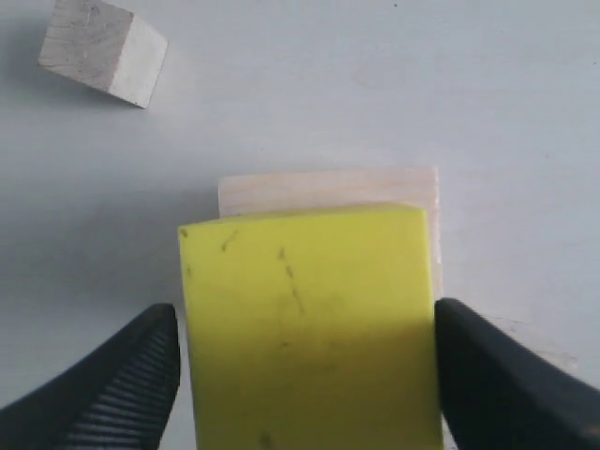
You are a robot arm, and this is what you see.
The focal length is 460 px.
**Question:** Horizontal and vertical move so the jaws point at the small cube at pixel (98, 44)?
**Answer:** left by 91 millimetres, up by 69 millimetres

**Question:** What forward distance along the approach axis separates the fingertips from the small cube at pixel (98, 44)?
**Answer:** 125 millimetres

**Question:** Determine the left-right offset of the yellow cube at pixel (309, 305) from the fingertips.
**Answer:** right by 1 millimetre

